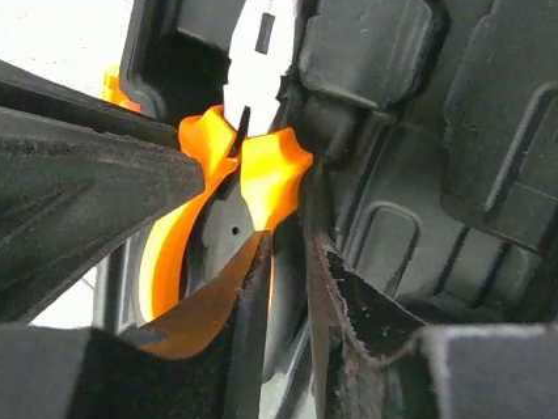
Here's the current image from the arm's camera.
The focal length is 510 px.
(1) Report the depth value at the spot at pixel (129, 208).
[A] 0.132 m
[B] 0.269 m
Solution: [A] 0.132 m
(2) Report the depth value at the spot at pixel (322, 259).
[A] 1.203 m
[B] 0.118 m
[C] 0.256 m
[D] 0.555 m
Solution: [B] 0.118 m
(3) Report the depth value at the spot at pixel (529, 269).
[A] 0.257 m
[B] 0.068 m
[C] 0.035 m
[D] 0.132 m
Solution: [D] 0.132 m
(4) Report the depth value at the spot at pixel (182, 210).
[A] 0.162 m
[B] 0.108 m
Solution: [A] 0.162 m
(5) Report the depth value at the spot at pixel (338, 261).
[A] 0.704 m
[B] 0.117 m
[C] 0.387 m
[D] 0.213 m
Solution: [B] 0.117 m
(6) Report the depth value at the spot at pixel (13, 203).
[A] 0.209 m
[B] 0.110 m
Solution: [B] 0.110 m
